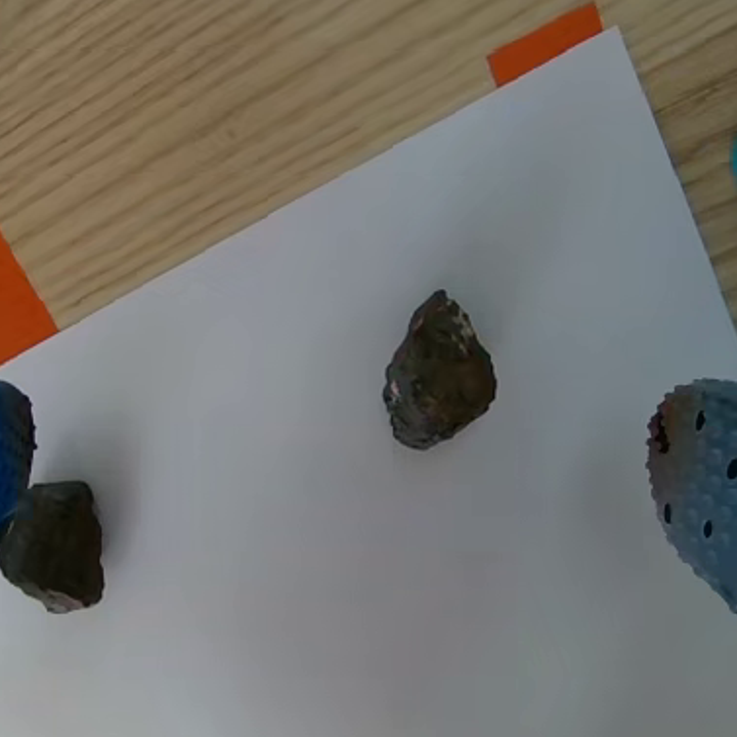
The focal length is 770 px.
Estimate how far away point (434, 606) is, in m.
0.166
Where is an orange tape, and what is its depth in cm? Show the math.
Location: (573, 28)
Edges: (492, 71), (598, 16)
Size in the image = sqrt((598 - 492)^2 + (71 - 16)^2) = 119 px
Physical size ≈ 1.9 cm
Distance from the camera = focal length * physical size / size in the image = 770 * 1.9 / 119 = 12.3 cm
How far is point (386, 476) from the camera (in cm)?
15.9
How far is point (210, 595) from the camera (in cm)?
17.2
